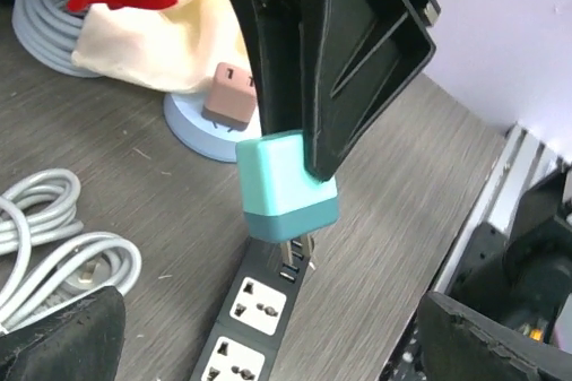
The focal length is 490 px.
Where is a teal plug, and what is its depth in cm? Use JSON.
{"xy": [289, 201], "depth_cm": 21.4}
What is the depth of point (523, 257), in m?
0.36
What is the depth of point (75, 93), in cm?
41.3
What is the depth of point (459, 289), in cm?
44.2
